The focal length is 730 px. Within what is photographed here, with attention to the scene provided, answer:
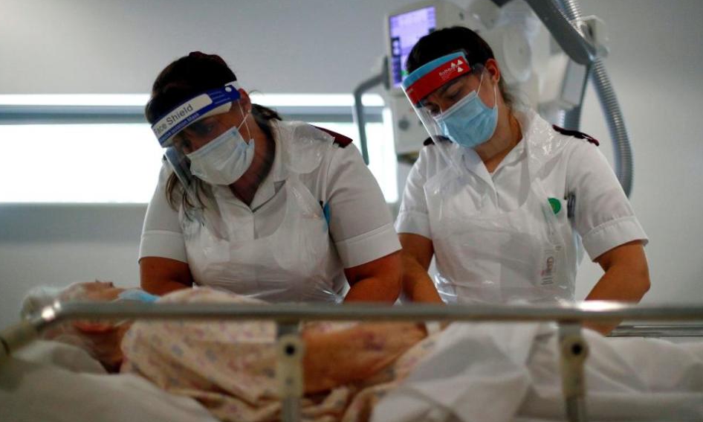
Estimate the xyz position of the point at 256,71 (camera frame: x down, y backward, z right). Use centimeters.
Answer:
(-70, -365, -47)

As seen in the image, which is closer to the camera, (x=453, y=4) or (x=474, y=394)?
(x=474, y=394)

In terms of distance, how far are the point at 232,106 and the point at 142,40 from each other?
2141 mm

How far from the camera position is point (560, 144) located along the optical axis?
6.19 ft

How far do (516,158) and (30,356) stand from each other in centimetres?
127

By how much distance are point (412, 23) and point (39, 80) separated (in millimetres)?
1911

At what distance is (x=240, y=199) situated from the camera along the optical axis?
173cm

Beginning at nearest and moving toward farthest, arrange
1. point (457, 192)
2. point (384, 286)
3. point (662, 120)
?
point (384, 286) → point (457, 192) → point (662, 120)

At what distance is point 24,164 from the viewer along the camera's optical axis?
379cm

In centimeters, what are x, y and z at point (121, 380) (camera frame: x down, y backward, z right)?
(25, -110, -35)

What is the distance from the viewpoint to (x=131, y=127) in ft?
12.6

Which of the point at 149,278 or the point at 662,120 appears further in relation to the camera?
the point at 662,120

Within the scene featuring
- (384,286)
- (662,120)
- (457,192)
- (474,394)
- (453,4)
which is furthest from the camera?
(662,120)

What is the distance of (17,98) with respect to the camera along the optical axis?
3557mm

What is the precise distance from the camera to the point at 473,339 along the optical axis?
3.50ft

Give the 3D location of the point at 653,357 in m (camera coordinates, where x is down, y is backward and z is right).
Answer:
(0.23, -1.14, 0.47)

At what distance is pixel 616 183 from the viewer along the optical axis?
1813 millimetres

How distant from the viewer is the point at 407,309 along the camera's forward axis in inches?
38.8

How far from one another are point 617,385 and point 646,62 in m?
2.81

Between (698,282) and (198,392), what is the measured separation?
9.44ft

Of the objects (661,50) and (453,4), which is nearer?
(453,4)

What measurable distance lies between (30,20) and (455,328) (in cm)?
314

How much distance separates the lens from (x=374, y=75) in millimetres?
3014
